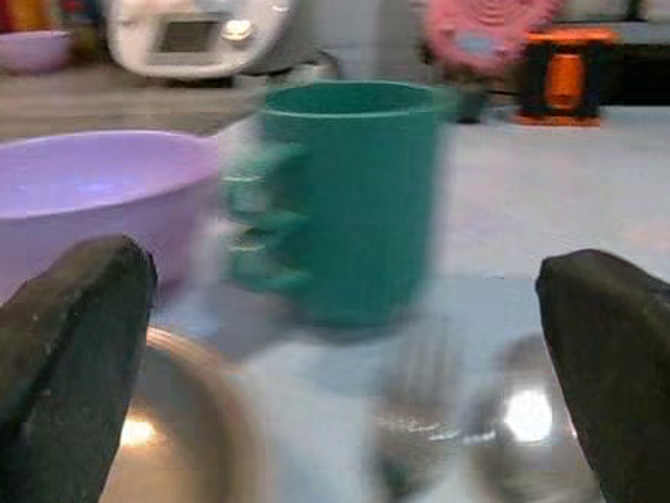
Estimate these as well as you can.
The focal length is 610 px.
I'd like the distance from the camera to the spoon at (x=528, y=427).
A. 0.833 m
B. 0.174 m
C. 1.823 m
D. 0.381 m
B. 0.174 m
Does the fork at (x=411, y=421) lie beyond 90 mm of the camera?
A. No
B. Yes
B. Yes
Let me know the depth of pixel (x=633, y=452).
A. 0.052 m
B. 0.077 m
B. 0.077 m
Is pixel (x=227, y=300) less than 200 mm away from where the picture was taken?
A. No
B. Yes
A. No
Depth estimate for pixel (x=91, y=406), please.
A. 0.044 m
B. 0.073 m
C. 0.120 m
B. 0.073 m
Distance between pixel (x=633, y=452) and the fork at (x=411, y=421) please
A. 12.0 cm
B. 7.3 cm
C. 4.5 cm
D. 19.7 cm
A. 12.0 cm
